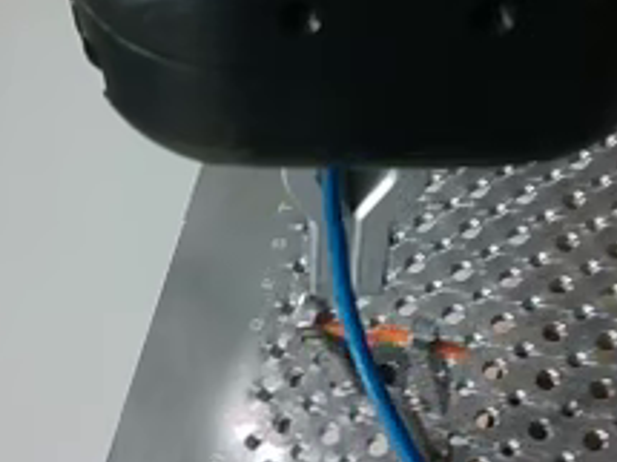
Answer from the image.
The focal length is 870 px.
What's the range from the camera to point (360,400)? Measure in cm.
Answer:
36.0cm
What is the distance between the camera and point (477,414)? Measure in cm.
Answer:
35.0cm
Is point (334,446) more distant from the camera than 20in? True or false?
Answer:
false
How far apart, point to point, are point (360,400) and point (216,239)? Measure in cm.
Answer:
10.2cm
